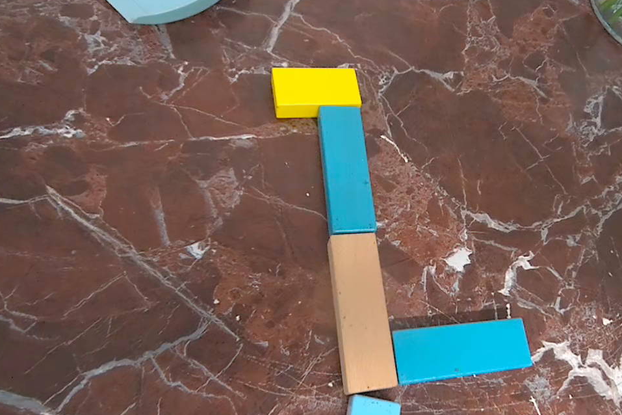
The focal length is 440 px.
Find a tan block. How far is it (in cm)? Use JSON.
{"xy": [366, 356], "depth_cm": 25.6}
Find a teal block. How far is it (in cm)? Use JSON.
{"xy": [345, 160], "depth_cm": 29.6}
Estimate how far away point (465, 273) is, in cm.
30.7
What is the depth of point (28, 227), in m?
0.248
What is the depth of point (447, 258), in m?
0.308
